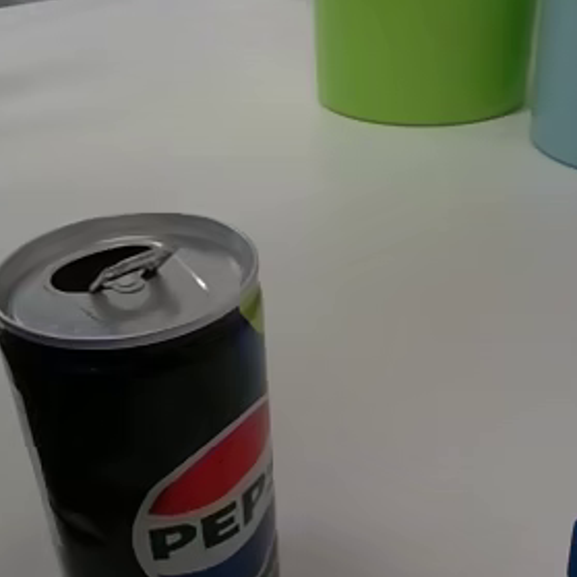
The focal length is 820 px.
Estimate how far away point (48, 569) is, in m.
0.23
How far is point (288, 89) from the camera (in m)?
0.62
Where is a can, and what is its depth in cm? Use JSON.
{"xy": [139, 381], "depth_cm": 14.2}
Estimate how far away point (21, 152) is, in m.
0.53
